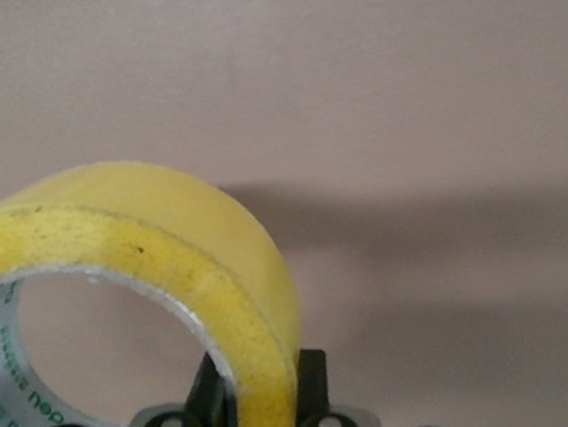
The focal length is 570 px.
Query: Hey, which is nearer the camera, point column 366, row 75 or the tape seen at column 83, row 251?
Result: The tape seen at column 83, row 251.
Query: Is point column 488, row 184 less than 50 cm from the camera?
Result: Yes.
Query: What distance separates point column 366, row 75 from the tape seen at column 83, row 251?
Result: 17.1 cm.
